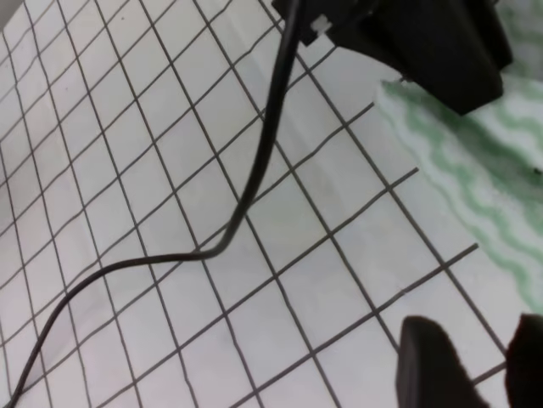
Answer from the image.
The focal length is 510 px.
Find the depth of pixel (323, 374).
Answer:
I'd say 268 mm.
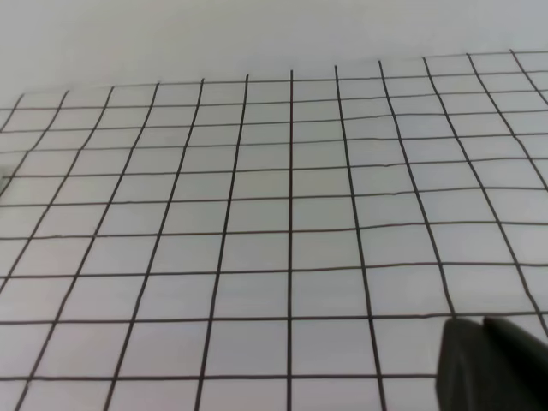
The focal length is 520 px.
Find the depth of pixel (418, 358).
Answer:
I'd say 291 mm.
